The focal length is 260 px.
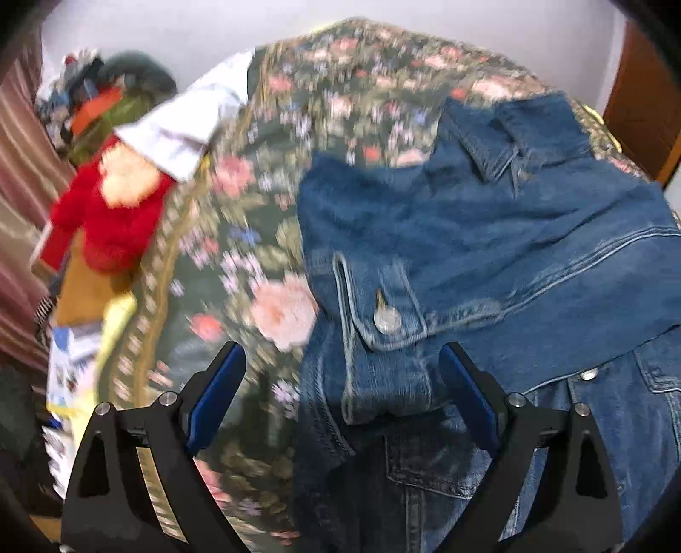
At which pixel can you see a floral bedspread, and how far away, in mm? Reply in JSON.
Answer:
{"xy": [264, 221], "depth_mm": 214}

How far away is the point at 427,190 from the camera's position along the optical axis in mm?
222

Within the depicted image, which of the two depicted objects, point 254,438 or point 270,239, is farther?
point 270,239

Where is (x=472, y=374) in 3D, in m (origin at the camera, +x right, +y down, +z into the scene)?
(0.048, 0.036, 0.081)

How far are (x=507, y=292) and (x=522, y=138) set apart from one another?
0.181 meters

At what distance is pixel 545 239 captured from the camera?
0.583ft

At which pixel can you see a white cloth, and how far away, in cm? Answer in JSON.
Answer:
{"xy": [187, 127], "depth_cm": 33.0}

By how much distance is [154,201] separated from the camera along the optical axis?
0.934 ft

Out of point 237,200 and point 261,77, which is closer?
point 237,200

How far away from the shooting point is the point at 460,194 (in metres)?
0.222

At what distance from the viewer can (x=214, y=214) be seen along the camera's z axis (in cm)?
20.6

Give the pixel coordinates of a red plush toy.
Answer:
(106, 217)

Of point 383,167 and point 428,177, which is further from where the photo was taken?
point 383,167

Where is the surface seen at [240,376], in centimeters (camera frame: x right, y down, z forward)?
(-4.3, 4.4, 10.0)

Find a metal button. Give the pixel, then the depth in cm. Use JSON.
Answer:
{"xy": [387, 319], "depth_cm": 14.3}

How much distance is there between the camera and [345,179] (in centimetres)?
19.8

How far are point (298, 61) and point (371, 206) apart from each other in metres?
0.430

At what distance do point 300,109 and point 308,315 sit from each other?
1.013 feet

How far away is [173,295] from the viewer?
159 mm

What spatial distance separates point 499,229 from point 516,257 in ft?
0.104

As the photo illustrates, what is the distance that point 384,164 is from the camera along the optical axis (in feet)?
0.864
